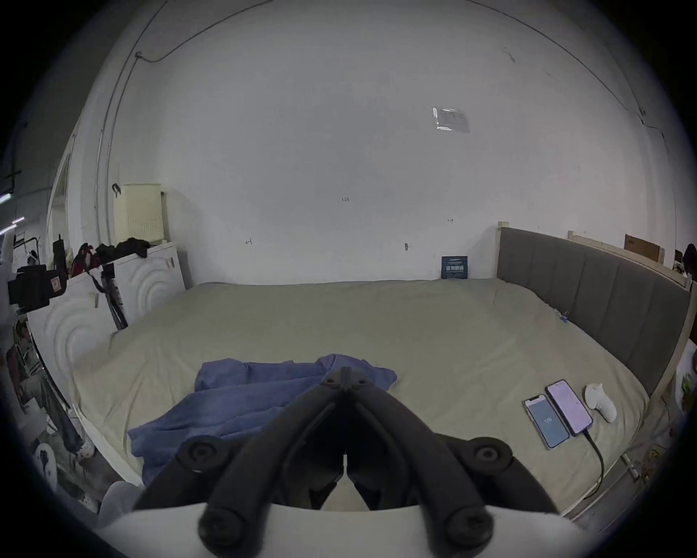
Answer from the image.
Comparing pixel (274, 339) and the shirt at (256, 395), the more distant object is pixel (274, 339).
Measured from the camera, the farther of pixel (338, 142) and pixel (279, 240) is pixel (279, 240).
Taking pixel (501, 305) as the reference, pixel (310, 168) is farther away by 370 millimetres.
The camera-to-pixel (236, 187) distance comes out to 1129 millimetres.
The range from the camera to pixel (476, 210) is 1055 millimetres.
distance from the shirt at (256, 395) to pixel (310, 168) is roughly 1132 millimetres
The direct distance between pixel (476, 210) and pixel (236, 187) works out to 1518 millimetres.
